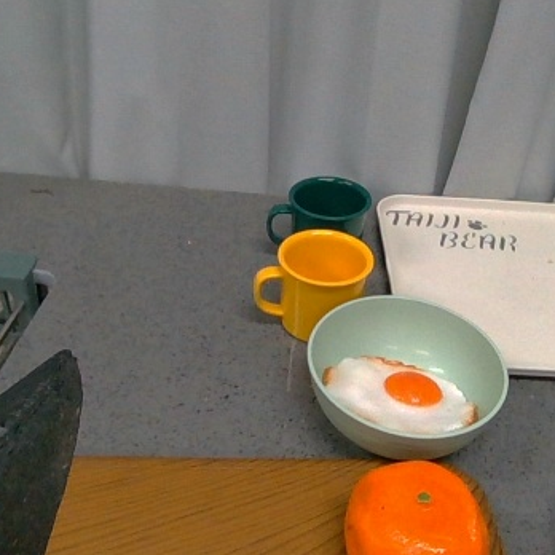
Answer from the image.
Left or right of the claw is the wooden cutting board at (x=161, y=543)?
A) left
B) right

A) left

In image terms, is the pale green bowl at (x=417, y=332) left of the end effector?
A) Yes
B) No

B) No

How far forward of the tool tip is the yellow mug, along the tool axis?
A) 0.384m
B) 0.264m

A) 0.384m

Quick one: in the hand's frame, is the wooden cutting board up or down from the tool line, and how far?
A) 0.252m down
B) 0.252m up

A) 0.252m down

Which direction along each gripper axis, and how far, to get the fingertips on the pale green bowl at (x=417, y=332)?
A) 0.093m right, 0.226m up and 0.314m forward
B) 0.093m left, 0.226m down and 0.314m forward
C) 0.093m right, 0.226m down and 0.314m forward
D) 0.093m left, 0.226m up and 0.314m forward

C) 0.093m right, 0.226m down and 0.314m forward

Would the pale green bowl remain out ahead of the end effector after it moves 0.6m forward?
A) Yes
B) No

B) No

